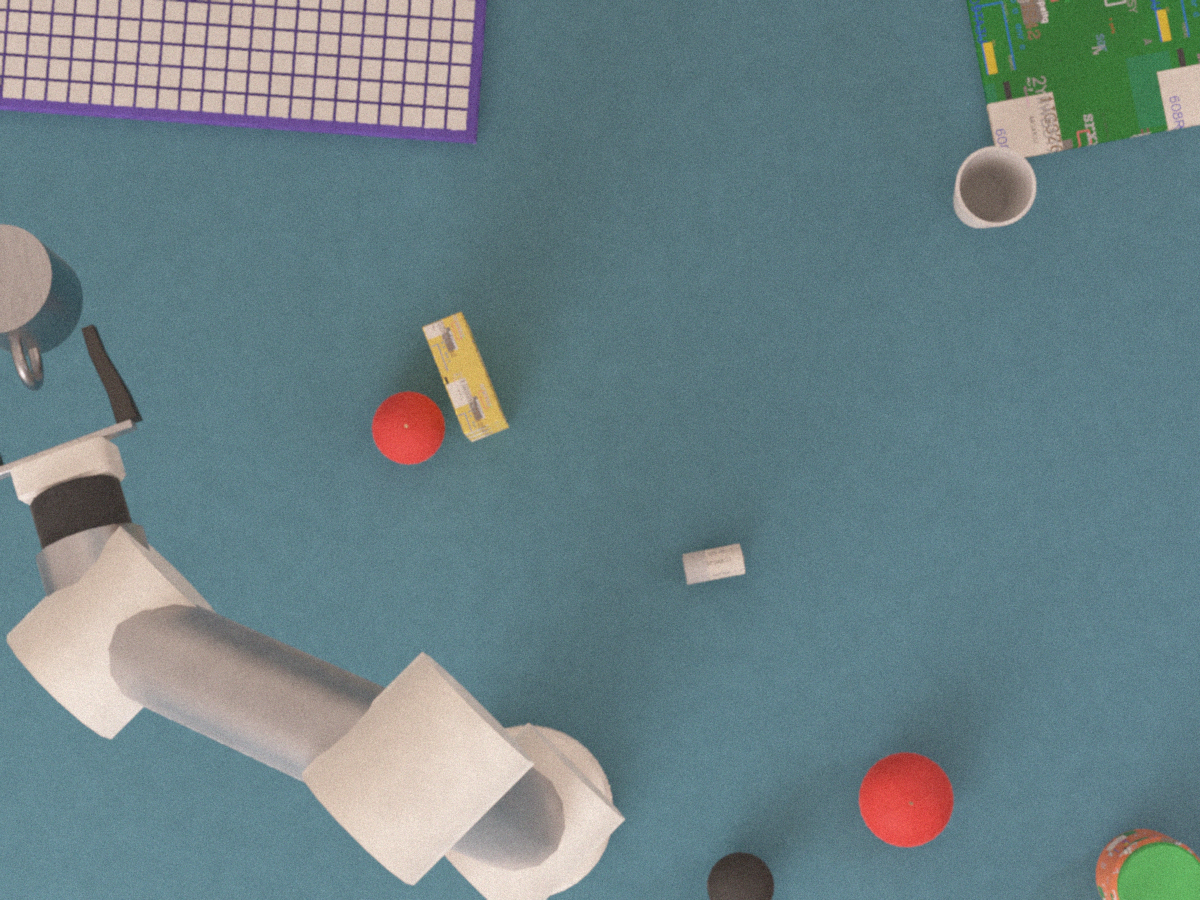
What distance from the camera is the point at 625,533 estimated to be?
2707 millimetres

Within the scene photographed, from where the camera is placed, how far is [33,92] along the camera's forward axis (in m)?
2.704

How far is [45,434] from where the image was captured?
2.709 m

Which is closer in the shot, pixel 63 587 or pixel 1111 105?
pixel 63 587

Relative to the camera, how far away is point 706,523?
2707 millimetres

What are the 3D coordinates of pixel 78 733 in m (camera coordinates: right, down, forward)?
(-0.445, 0.242, 2.700)

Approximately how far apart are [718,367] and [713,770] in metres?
0.344

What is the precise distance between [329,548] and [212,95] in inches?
15.73

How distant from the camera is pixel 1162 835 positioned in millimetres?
2635

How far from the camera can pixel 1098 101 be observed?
2.712m

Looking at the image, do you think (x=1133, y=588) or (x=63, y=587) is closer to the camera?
(x=63, y=587)

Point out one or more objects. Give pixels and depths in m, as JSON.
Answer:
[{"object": "box", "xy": [465, 377], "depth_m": 2.549}, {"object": "mug", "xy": [34, 302], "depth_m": 2.387}]

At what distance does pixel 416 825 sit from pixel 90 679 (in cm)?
31.0

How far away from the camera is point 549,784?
2478 mm

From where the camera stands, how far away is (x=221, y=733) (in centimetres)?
226.5

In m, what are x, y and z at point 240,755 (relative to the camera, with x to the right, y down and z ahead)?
(-0.306, 0.260, 2.699)

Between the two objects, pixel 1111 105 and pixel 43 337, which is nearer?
pixel 43 337

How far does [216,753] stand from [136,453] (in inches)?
10.44
